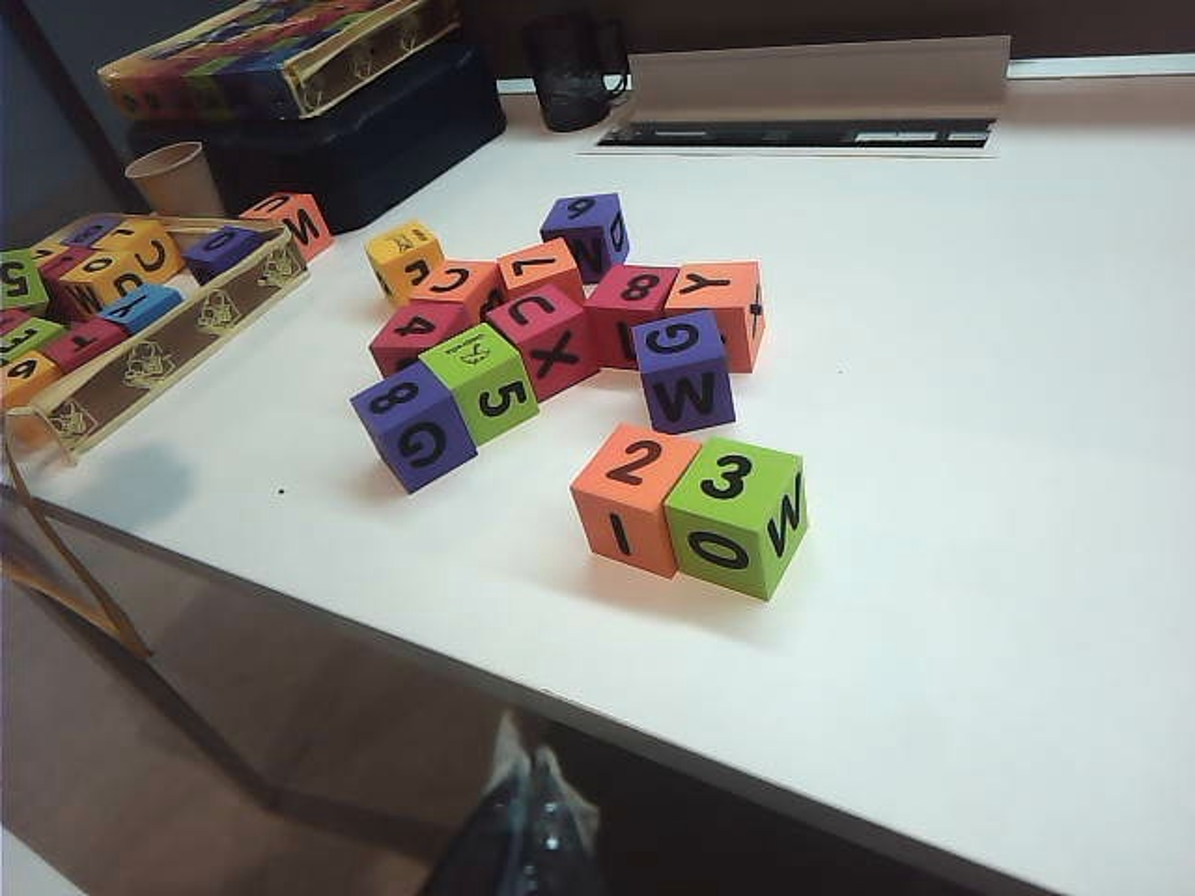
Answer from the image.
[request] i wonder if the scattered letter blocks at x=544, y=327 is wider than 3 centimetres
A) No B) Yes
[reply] B)
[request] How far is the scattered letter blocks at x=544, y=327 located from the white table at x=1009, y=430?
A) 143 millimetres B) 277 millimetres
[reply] B)
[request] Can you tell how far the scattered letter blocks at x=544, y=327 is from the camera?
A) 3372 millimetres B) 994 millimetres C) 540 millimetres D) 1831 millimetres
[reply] C)
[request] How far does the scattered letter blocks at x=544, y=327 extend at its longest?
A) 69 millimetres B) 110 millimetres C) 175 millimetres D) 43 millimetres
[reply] A)
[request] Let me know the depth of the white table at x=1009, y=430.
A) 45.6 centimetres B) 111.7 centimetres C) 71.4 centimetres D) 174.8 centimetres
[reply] A)
